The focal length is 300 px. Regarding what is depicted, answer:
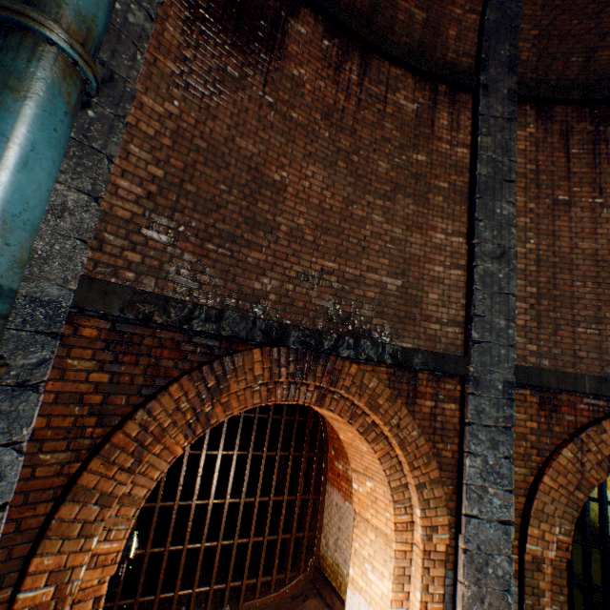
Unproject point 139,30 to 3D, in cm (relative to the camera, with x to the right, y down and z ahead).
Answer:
(-152, -254, 281)

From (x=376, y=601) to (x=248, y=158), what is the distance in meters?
5.95

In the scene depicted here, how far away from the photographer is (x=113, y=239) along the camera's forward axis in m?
2.77

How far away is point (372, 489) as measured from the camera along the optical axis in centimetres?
439

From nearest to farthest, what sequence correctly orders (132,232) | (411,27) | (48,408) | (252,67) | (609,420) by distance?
(48,408) → (132,232) → (252,67) → (609,420) → (411,27)

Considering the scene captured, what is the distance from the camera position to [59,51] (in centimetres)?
202

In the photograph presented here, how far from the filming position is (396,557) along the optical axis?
396cm

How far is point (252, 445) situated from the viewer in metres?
6.07

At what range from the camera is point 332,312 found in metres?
4.12

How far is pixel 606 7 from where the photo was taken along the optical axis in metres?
5.51

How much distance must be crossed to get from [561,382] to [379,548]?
349 centimetres

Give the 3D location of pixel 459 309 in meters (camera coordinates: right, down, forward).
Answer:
(2.38, 0.07, 4.69)

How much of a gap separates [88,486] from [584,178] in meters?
7.83

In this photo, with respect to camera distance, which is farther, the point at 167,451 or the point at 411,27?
the point at 411,27

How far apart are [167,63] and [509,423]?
19.9 feet

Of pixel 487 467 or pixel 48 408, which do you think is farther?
pixel 487 467

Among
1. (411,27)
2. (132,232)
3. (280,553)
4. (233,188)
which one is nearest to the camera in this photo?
(132,232)

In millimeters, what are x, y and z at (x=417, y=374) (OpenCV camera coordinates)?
(1627, 996, 4395)

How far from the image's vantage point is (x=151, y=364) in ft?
9.59

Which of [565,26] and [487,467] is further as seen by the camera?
[565,26]

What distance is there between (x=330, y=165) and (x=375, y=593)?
591 cm

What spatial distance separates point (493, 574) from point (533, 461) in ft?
5.02

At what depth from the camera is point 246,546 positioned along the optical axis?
592 cm
